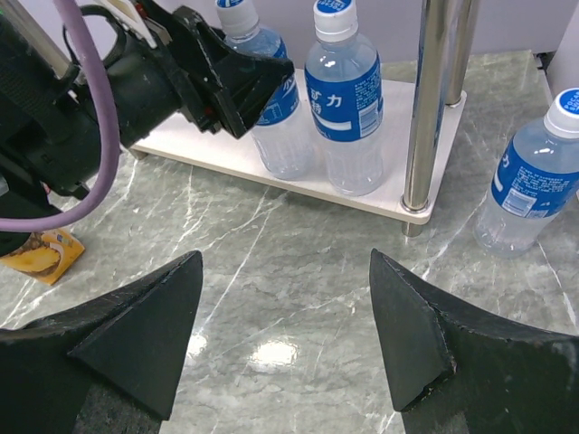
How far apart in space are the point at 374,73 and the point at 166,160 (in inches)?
16.51

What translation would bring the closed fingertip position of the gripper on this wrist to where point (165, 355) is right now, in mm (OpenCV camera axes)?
(-35, 24, -42)

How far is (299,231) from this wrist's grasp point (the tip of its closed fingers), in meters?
0.325

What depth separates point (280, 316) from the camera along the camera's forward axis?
16.66 inches

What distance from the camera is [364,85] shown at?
0.917 ft

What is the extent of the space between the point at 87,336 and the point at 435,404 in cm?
7.3

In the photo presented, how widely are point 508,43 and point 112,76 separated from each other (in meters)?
0.581

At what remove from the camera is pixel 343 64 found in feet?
0.887

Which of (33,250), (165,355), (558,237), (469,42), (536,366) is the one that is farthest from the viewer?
(33,250)

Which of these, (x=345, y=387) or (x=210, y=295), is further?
(x=210, y=295)

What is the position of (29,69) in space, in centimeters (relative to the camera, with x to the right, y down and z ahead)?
(-14.9, -8.2, 19.7)

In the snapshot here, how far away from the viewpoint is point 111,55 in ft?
0.791

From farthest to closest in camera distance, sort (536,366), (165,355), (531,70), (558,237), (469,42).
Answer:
(531,70) → (558,237) → (469,42) → (165,355) → (536,366)

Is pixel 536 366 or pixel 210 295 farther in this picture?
pixel 210 295

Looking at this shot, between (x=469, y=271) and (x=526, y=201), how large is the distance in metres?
0.125

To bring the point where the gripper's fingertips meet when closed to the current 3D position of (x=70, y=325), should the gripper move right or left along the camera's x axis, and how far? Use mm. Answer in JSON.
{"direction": "left", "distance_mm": 41}

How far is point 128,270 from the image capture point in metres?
0.500

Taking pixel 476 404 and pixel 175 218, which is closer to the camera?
pixel 476 404

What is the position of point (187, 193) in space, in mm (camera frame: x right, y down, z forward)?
(-167, -33, 547)

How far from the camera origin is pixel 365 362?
379mm

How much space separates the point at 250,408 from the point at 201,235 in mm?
234

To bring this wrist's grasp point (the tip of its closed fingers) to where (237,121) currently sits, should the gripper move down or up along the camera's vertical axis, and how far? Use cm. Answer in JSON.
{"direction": "up", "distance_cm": 9.1}

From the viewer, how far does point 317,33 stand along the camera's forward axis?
262mm

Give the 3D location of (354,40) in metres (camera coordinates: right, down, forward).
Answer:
(0.043, -0.130, 0.263)

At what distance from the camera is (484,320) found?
0.076 metres

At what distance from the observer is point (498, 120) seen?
0.498 metres

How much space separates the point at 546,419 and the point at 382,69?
24.60 inches
